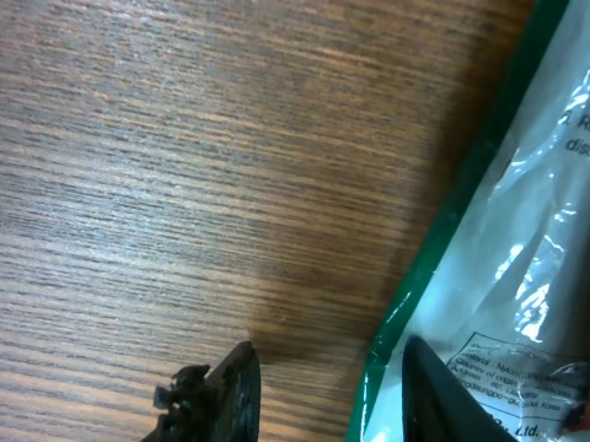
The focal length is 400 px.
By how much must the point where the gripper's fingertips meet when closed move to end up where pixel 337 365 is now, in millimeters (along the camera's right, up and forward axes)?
(3, -5, 11)

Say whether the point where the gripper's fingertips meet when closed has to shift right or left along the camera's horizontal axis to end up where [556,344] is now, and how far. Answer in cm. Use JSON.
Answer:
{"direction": "right", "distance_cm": 4.8}

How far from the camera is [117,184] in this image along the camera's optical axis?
3.48 inches

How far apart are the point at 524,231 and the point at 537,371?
3.5 centimetres

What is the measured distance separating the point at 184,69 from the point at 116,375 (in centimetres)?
8.9

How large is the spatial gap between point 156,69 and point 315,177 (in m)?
0.04

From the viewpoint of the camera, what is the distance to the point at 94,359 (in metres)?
0.12

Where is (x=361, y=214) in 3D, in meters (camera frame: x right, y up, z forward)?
(0.014, 0.001, 0.084)

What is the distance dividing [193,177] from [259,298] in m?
0.03

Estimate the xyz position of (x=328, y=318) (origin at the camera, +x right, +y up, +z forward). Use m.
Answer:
(0.009, -0.024, 0.099)

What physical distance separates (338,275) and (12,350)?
9.4cm

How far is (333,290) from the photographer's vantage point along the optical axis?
9.4 centimetres

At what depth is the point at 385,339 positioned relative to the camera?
0.09 meters

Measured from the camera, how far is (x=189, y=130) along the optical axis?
0.08m

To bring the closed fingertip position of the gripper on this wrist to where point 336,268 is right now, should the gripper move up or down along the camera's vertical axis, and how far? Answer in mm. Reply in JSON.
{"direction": "up", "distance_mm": 23}

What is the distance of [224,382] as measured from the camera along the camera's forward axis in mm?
72

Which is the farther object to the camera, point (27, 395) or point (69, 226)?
point (27, 395)

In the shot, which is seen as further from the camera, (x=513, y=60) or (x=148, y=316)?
(x=148, y=316)

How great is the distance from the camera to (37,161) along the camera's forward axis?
0.09 metres

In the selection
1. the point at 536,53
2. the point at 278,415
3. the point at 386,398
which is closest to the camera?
the point at 536,53

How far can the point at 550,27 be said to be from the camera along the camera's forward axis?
2.41 inches

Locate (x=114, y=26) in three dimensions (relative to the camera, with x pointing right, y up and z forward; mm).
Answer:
(-32, 34, 74)

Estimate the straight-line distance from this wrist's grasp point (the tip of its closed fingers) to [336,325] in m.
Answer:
0.009

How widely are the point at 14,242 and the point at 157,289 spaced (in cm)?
3.4

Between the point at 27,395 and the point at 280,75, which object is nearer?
the point at 280,75

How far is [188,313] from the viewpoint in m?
0.10

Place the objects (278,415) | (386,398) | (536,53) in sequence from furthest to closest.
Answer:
(278,415)
(386,398)
(536,53)
